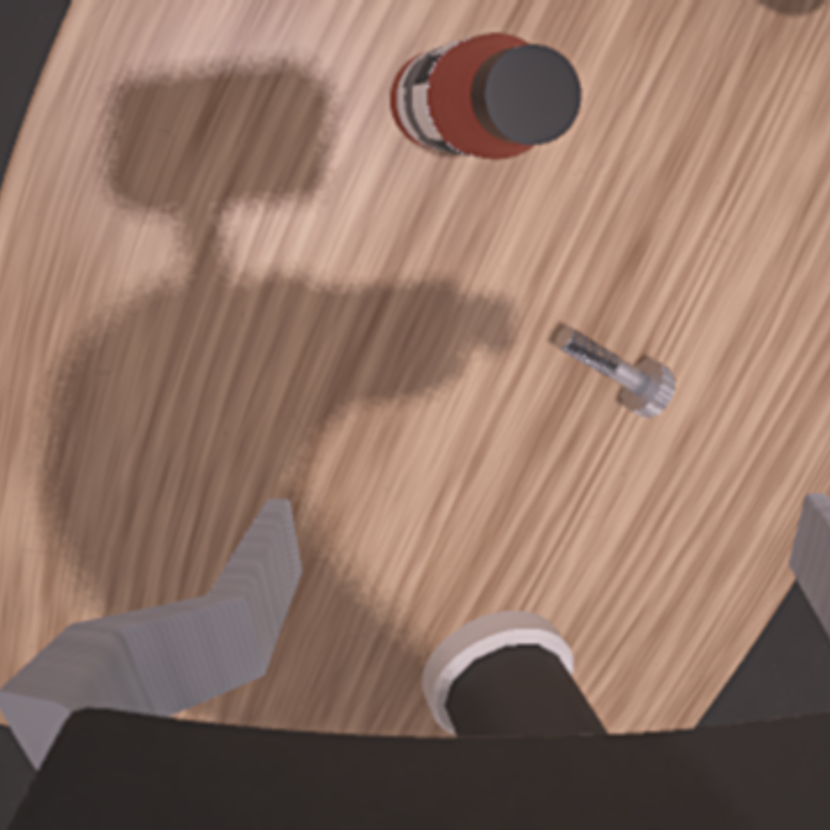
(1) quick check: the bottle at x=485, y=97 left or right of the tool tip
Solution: Left, as far as I can tell.
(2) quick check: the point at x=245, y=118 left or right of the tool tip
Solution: Left, as far as I can tell.
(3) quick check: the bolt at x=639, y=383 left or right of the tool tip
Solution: Right, as far as I can tell.
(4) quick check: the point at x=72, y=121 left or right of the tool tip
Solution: Left, as far as I can tell.
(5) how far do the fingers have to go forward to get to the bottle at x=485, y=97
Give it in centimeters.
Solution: 10.9 cm.
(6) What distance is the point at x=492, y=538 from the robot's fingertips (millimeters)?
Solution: Estimated at 260 mm.
